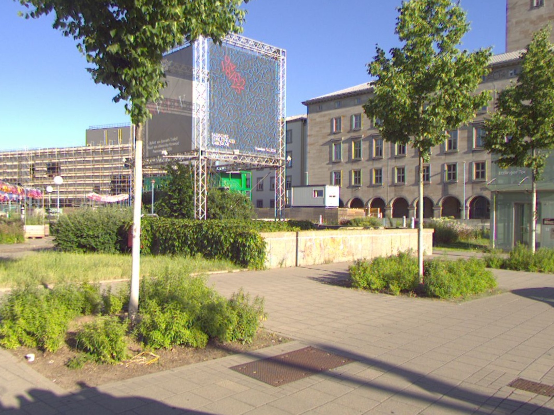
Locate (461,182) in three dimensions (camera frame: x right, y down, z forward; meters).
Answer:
(23.46, -3.05, 70.91)

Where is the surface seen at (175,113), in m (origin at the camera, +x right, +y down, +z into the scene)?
(-4.33, -3.86, 21.59)

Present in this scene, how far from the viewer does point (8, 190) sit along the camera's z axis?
31.8 metres

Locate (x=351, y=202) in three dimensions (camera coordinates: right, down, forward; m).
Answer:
(11.21, -0.69, 81.95)

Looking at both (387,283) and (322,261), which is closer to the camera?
(387,283)

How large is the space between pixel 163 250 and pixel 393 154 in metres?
65.5

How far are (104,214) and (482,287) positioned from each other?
1169cm

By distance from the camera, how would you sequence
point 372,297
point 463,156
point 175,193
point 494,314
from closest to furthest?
point 494,314 < point 372,297 < point 175,193 < point 463,156

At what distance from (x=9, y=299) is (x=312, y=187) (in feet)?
221

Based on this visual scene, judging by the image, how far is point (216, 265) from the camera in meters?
12.3

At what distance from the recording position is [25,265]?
10669 mm

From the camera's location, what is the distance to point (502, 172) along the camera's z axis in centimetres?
2359

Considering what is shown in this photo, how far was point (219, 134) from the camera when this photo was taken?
2098cm

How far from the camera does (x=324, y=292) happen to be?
9368mm

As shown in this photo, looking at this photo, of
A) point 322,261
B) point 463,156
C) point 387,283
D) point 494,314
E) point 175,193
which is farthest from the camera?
point 463,156

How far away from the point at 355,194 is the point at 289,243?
6825cm

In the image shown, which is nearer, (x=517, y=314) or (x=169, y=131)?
(x=517, y=314)

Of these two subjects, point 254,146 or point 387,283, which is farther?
point 254,146

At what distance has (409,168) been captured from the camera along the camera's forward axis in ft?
248

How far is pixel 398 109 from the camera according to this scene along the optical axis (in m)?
10.9

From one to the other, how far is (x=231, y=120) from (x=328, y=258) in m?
8.63

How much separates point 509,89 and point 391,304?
10.9 metres

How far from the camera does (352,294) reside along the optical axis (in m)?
9.43
